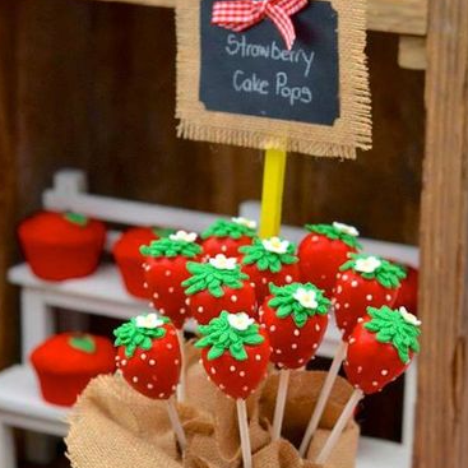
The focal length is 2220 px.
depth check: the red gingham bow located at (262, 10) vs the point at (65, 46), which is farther the point at (65, 46)
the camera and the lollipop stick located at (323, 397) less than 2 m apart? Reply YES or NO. YES
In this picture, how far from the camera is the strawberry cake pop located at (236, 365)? 1.13 m
